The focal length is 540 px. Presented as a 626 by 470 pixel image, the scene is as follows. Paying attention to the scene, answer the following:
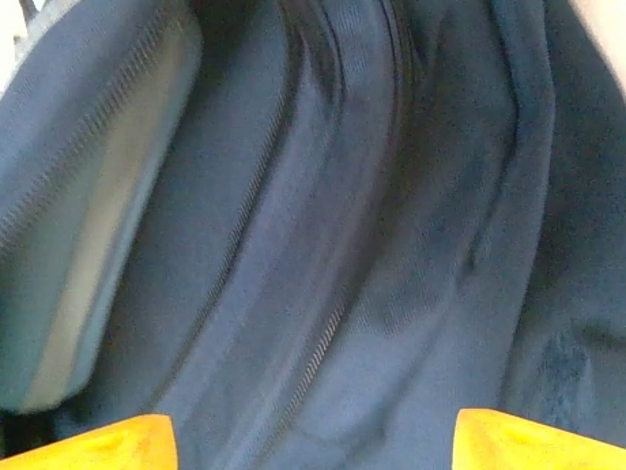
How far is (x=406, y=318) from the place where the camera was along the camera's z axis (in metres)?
0.144

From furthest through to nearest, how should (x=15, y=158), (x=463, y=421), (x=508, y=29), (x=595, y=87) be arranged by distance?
(x=595, y=87) > (x=508, y=29) > (x=15, y=158) > (x=463, y=421)

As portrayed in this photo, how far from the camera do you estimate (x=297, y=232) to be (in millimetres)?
146

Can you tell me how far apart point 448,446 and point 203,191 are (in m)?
0.100

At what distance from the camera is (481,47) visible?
150mm

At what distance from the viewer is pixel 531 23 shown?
14.8 cm

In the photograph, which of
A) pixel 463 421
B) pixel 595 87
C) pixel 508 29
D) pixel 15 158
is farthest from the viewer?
pixel 595 87

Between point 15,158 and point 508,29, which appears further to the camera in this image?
point 508,29

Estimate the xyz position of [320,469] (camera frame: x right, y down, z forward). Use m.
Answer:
(0.002, 0.072, 0.165)

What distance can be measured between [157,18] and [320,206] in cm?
6.2

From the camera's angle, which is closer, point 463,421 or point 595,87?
point 463,421

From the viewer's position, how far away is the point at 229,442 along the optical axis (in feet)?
0.525

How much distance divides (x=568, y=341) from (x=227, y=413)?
0.103 m

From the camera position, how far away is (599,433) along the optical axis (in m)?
0.151

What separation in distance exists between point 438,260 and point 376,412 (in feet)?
0.153

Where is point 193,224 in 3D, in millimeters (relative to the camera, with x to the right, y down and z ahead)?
(-37, -3, 164)

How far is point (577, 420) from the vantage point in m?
0.151

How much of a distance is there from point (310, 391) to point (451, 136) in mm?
82

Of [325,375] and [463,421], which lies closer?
[463,421]

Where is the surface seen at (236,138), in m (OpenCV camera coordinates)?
(-0.022, -0.028, 0.157)

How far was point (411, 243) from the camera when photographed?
14.5 cm

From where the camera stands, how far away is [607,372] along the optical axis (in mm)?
155

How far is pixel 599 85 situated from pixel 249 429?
0.158 meters
